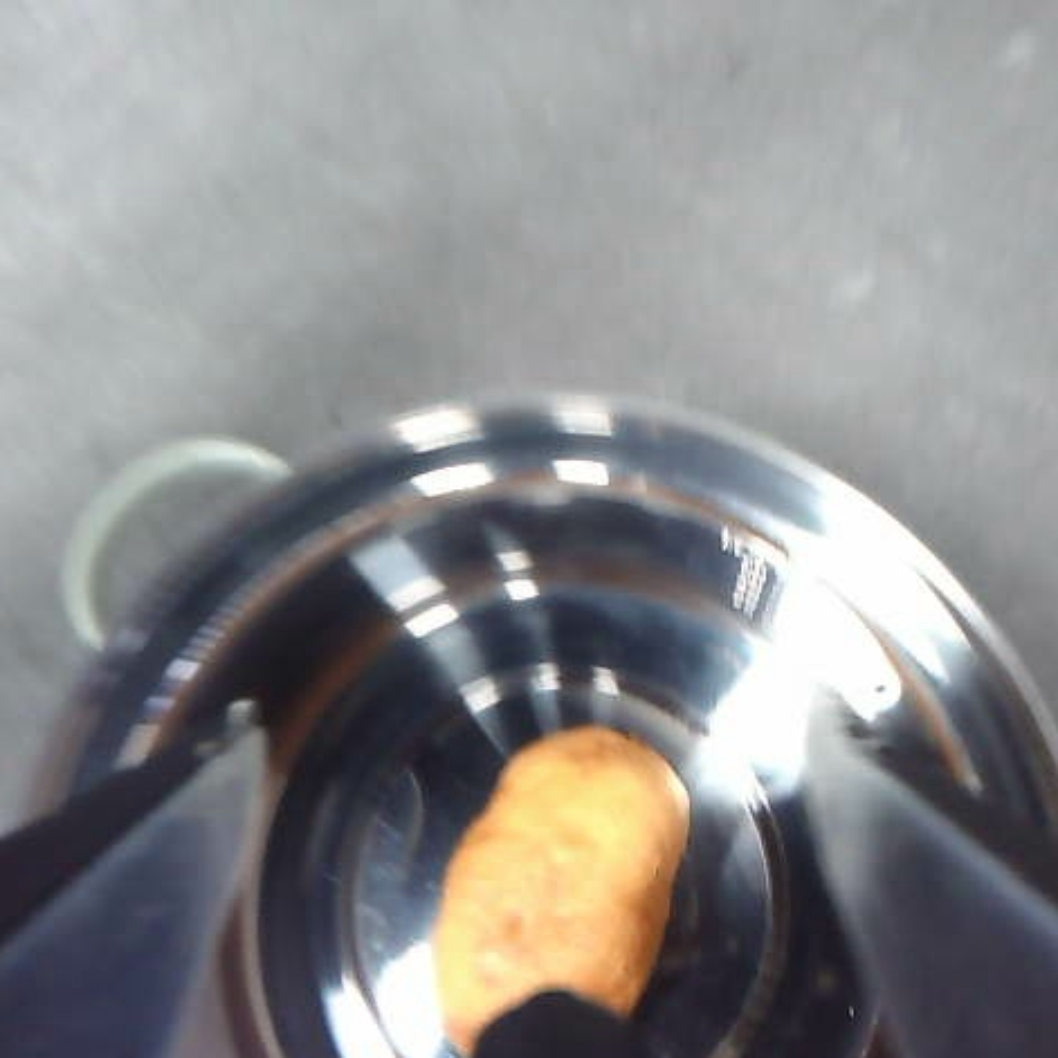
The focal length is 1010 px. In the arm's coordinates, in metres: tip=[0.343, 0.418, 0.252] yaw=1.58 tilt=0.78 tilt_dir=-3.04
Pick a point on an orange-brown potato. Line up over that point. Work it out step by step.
Orange-brown potato: pixel (564, 890)
Where the gripper would land: (583, 852)
Error right in the picture: about -0.004 m
Error up in the picture: about -0.009 m
Picture right, in the arm's axes = (cos(yaw), sin(yaw)) = (cos(1.58), sin(1.58)) = (-0.009, 1.000)
Picture up, in the arm's axes = (-sin(yaw), cos(yaw)) = (-1.000, -0.009)
Move = error right * picture right + error up * picture up = -0.004 * (-0.009, 1.000) + (-0.009) * (-1.000, -0.009) = (0.009, -0.004) m
Target = tip + move = (0.343, 0.418) + (0.009, -0.004) = (0.352, 0.414) m
Length of the move = sqrt(0.009^2 + (-0.004)^2) = 0.010 m
Lined up already (within 0.02 m)? 0.010 < 0.02, so yes
